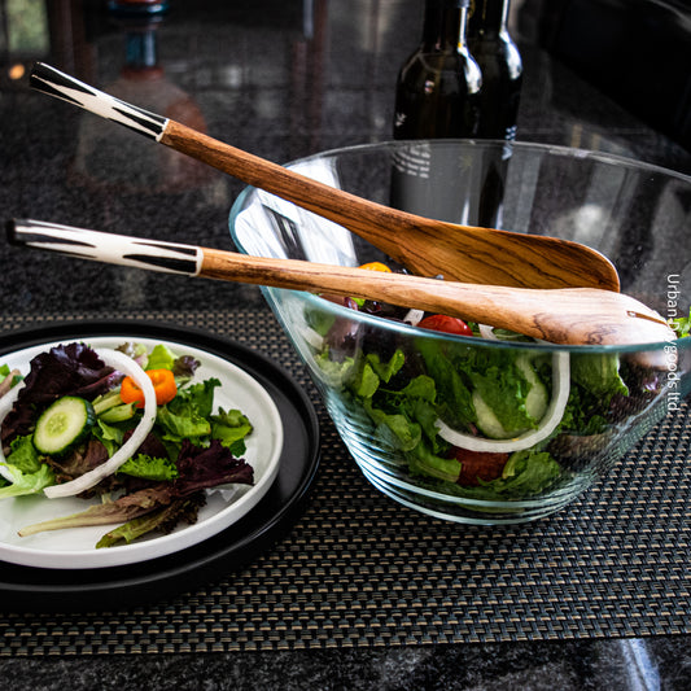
Distance of the cherry tomato half at pixel (446, 324) from the lens?
Approx. 65.1cm.
Measure the wooden salad server at pixel (380, 287) to the sliced cucumber at pixel (530, 405), straight line.
Approx. 9.2cm.
Measure the cherry tomato half at pixel (446, 324) to the point at (552, 432), straight line.
Approx. 8.5cm.
